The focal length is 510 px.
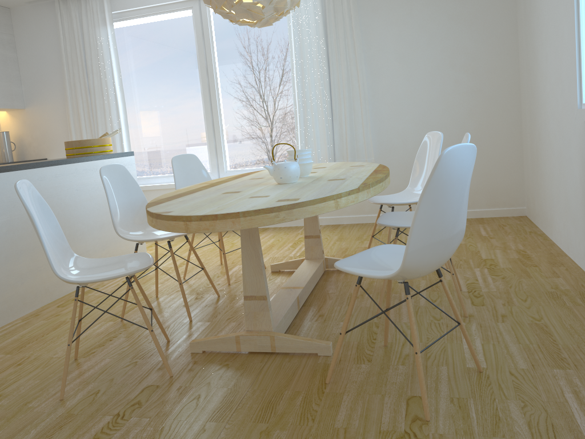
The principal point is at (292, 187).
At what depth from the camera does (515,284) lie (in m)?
2.91

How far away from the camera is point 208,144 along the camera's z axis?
18.1ft

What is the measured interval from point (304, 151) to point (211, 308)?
3.54 feet

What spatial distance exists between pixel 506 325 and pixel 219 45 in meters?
4.10

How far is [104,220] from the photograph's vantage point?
13.3 feet

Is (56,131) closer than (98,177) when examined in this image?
No

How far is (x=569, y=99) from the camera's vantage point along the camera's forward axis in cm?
310

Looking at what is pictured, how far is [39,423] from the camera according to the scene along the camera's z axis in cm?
190

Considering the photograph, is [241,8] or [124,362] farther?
[241,8]

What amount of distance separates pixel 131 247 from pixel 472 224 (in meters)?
3.03

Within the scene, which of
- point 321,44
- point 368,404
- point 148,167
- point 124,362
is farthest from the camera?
point 148,167

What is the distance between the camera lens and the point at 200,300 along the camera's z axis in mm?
3167

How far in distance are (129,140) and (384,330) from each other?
423 cm

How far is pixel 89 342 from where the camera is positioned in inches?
104

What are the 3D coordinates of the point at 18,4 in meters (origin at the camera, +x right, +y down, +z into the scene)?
(-3.11, -2.07, 5.73)

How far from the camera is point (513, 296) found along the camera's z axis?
272 cm

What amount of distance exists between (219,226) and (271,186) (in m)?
0.79

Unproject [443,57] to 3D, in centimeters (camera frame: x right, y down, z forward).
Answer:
(141, -122, 474)

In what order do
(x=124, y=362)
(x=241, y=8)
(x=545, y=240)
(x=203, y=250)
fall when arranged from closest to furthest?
1. (x=124, y=362)
2. (x=241, y=8)
3. (x=545, y=240)
4. (x=203, y=250)

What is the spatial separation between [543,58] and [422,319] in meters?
2.29

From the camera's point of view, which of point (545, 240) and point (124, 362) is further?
point (545, 240)

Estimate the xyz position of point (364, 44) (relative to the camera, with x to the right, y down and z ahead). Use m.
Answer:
(0.69, -1.39, 4.90)

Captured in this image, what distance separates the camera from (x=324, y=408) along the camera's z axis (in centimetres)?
181
